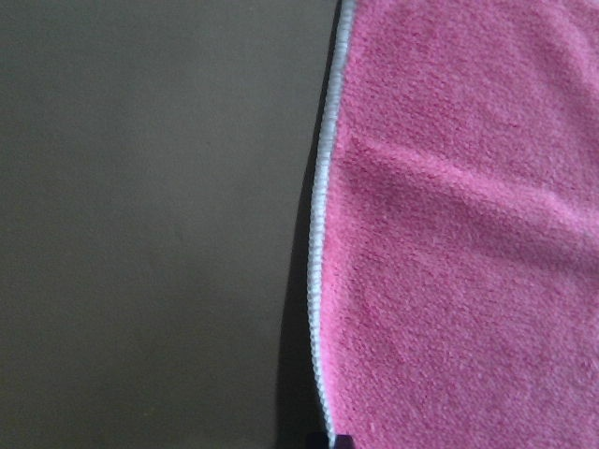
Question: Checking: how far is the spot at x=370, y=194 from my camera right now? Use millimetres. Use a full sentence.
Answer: Along the camera's viewing axis, the spot at x=370, y=194 is 175 millimeters out.

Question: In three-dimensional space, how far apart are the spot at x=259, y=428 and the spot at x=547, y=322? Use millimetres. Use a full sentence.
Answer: Measured point to point, the spot at x=259, y=428 and the spot at x=547, y=322 are 124 millimeters apart.

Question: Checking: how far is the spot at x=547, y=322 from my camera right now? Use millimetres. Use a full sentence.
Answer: From the lens, the spot at x=547, y=322 is about 180 millimeters away.

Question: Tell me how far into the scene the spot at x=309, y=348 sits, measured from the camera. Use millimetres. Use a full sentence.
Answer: The depth of the spot at x=309, y=348 is 167 millimeters.

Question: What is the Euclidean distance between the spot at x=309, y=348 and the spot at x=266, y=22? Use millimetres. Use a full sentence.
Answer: The vector from the spot at x=309, y=348 to the spot at x=266, y=22 has a length of 132 millimeters.

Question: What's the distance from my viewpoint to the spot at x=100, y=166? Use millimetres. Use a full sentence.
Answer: From the look of it, the spot at x=100, y=166 is 163 millimeters from the camera.

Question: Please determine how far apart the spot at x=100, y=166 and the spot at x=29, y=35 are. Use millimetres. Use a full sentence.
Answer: The distance separating the spot at x=100, y=166 and the spot at x=29, y=35 is roughly 58 millimeters.

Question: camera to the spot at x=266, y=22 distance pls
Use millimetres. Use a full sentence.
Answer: In camera coordinates, the spot at x=266, y=22 has a depth of 178 millimeters.

